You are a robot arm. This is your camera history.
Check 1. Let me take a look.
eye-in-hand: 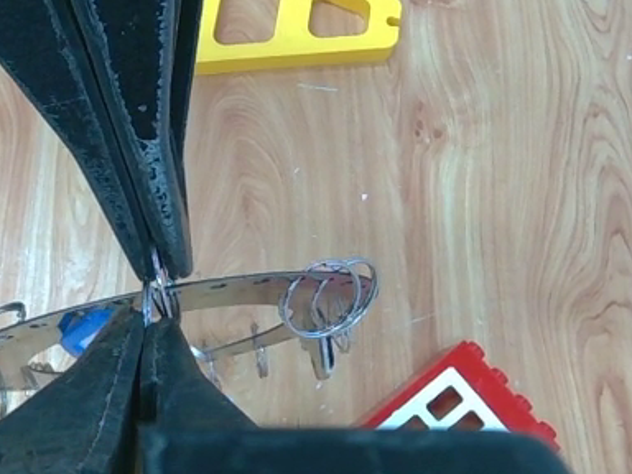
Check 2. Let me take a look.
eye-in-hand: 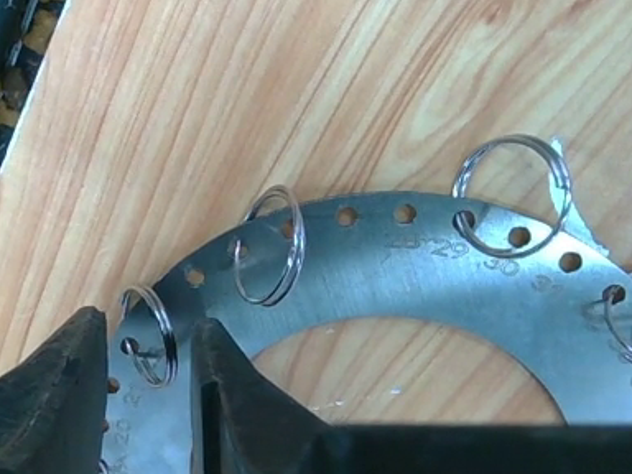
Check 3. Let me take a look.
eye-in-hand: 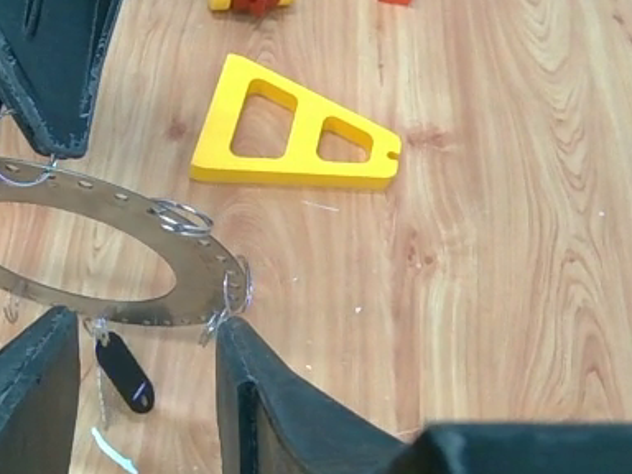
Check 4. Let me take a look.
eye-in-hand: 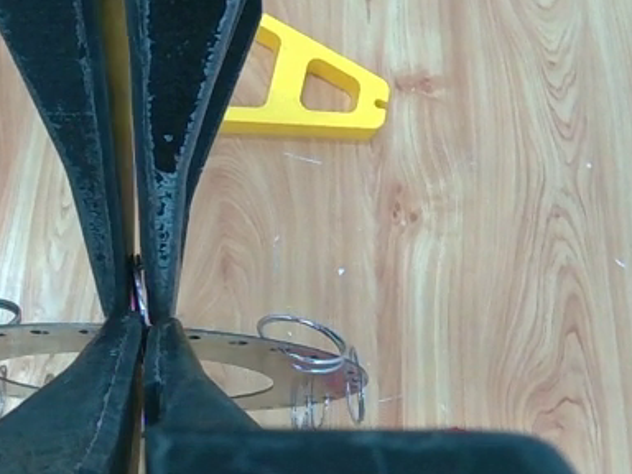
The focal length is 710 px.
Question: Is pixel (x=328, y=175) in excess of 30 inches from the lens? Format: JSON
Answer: {"answer": false}

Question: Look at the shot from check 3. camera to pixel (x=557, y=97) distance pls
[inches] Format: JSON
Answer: {"answer_in": 21.4}

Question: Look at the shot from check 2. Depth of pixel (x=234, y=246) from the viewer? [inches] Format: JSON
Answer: {"answer_in": 5.8}

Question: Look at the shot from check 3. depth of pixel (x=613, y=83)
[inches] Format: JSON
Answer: {"answer_in": 22.2}

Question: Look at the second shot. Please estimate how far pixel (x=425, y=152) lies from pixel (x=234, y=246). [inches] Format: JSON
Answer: {"answer_in": 1.7}

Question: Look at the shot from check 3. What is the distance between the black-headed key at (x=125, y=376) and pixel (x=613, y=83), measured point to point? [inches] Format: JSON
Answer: {"answer_in": 16.4}

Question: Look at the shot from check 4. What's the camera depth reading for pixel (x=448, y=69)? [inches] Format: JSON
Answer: {"answer_in": 18.9}

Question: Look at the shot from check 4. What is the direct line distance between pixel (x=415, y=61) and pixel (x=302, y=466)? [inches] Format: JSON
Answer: {"answer_in": 18.1}

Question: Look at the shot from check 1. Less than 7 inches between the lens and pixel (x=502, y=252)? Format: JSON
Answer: {"answer": false}

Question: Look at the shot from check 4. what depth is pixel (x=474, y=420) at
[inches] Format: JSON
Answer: {"answer_in": 15.7}

